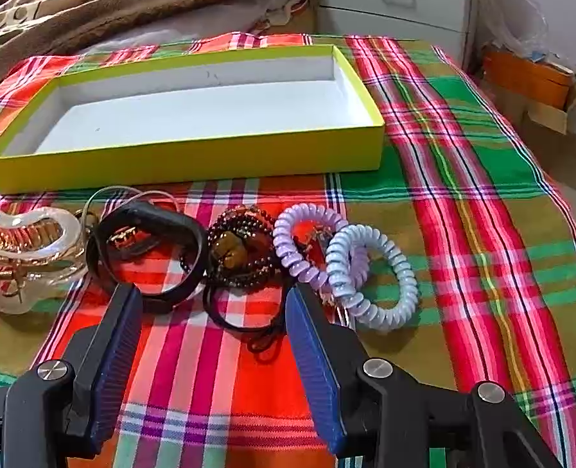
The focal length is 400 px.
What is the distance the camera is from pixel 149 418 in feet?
0.46

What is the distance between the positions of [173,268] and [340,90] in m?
0.22

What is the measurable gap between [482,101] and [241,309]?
296 millimetres

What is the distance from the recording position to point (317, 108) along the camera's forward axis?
0.31 m

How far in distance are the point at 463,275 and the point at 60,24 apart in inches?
27.55

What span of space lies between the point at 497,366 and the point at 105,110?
1.158 feet

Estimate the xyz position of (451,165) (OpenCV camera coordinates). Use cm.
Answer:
(11.7, -4.5, 26.1)

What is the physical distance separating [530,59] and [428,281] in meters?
1.09

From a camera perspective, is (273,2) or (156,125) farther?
(273,2)

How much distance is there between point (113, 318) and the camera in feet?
0.30

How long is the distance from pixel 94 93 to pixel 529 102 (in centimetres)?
109.4

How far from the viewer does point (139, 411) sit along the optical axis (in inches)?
5.58

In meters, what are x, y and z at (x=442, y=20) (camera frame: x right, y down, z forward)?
(0.378, -0.467, 0.763)

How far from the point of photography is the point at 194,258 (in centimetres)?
20.2

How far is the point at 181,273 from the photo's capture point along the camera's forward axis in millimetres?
198

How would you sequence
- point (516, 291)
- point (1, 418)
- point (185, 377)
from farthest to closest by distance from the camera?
point (516, 291) > point (185, 377) > point (1, 418)

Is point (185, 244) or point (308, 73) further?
point (308, 73)

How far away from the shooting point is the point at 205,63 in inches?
13.16

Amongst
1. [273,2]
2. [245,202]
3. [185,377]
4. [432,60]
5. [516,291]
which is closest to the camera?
[185,377]

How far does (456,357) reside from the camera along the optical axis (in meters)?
0.16

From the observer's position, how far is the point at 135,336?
0.336 feet

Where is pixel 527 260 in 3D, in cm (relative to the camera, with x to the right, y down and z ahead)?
(14.1, 1.8, 20.0)

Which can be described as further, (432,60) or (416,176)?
(432,60)
